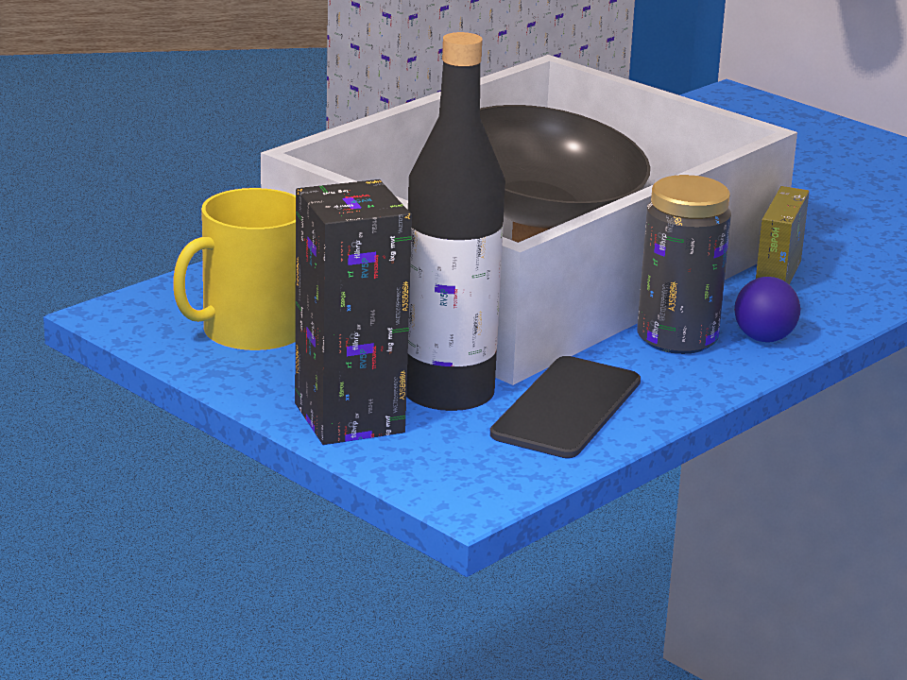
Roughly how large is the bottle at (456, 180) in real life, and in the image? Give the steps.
Real size ≈ 30.6 cm
Endpoints: (454, 410), (458, 32)
Size in pixels = √((458 - 454)² + (410 - 32)²) = 378 px
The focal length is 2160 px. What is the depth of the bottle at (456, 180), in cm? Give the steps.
Distance from the camera = focal length · real size / size in pixels = 2160 · 30.6 / 378 = 174.9 cm
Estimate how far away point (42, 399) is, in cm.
345.8
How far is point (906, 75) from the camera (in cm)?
233.1
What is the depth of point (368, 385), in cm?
167.8
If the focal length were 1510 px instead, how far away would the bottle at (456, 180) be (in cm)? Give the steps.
Distance from the camera = focal length · real size / size in pixels = 1510 · 30.6 / 378 = 122.2 cm
